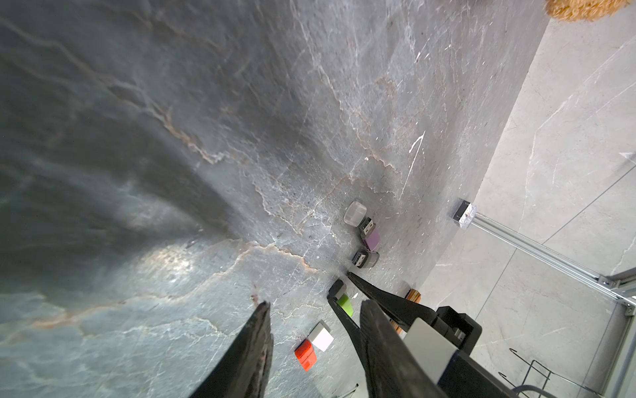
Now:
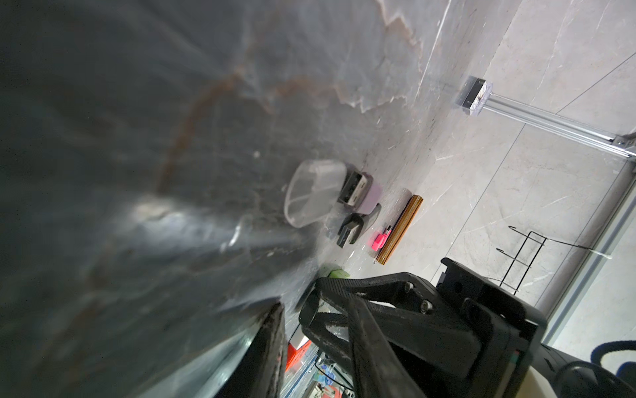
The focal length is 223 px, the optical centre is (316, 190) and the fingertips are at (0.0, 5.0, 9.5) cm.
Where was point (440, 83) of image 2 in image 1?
[419, 192]
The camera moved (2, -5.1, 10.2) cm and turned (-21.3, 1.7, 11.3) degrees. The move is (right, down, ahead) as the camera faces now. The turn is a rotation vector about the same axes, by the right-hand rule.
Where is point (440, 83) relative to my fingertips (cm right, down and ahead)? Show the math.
Match in image 1: (419, 192)
Lens distortion: small
With the camera's turn undone = (419, 192) rotated by (21.3, -1.7, -11.3) degrees = (409, 84)
Shift in x = 409 − 440 = -31 px
Pixels from centre = 409 − 316 = 93 px
Depth = (focal length × move right − pixels from centre × move ahead) ÷ shift = (223 × 2 − 93 × 10.2) ÷ (-31) = (446 − 948.6) ÷ (-31) = -502.6 ÷ (-31) = 16.2 cm
Right of the camera ≈ 9.0 cm
Down from the camera ≈ -7.3 cm
Offset = (right, down, depth) − fingertips = (9.0, -7.3, 16.2) − (0.0, 5.0, 9.5) = (9.0, -12.3, 6.7) cm
Between the fingers? no
